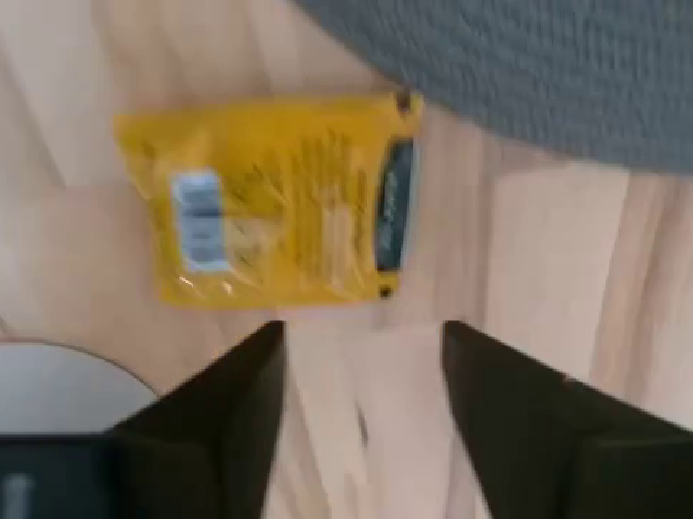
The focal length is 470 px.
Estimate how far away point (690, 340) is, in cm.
17.8
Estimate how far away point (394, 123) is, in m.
0.119
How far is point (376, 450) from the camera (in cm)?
19.6
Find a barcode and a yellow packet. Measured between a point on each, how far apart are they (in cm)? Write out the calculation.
Barcode: pixel (197, 185), depth ≈ 12.0 cm
Yellow packet: pixel (273, 179), depth ≈ 12.1 cm
Offset in the image plane ≈ 2.0 cm
Depth offset = 12.1 - 12.0 = 0.1 cm
Distance = √(offset in the image plane² + depth offset²) = √(2.0² + 0.1²) = 2.0 cm
